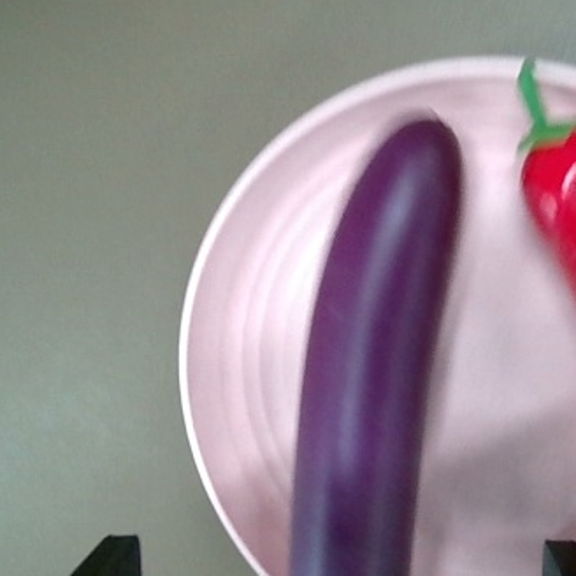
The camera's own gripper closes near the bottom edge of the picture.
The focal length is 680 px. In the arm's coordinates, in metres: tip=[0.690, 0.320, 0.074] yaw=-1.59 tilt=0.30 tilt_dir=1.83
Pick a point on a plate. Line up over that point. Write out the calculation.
Plate: pixel (517, 432)
Going straight down, the gripper lands at: (382, 497)
Gap right in the picture ≈ 0.033 m
Gap up in the picture ≈ 0.007 m
Picture right, in the arm's axes = (cos(yaw), sin(yaw)) = (cos(-1.59), sin(-1.59)) = (-0.019, -1.000)
Picture up, in the arm's axes = (-sin(yaw), cos(yaw)) = (1.000, -0.019)
Move = gap right × picture right + gap up × picture up = 0.033 × (-0.019, -1.000) + 0.007 × (1.000, -0.019) = (0.006, -0.033) m
New position = tip + move = (0.690, 0.320) + (0.006, -0.033) = (0.696, 0.287) m
Distance to move = √(0.006² + (-0.033)²) = 0.034 m
Already lined up (within 0.02 m)? 0.034 ≥ 0.02, so no
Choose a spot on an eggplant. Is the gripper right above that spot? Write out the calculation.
Eggplant: pixel (385, 278)
Going straight down, the gripper lands at: (382, 497)
Gap right in the picture ≈ 0.000 m
Gap up in the picture ≈ 0.062 m
Picture right, in the arm's axes = (cos(yaw), sin(yaw)) = (cos(-1.59), sin(-1.59)) = (-0.019, -1.000)
Picture up, in the arm's axes = (-sin(yaw), cos(yaw)) = (1.000, -0.019)
Move = gap right × picture right + gap up × picture up = 0.000 × (-0.019, -1.000) + 0.062 × (1.000, -0.019) = (0.062, -0.001) m
New position = tip + move = (0.690, 0.320) + (0.062, -0.001) = (0.752, 0.319) m
Distance to move = √(0.062² + (-0.001)²) = 0.062 m
Lined up (within 0.02 m)? 0.062 ≥ 0.02, so no
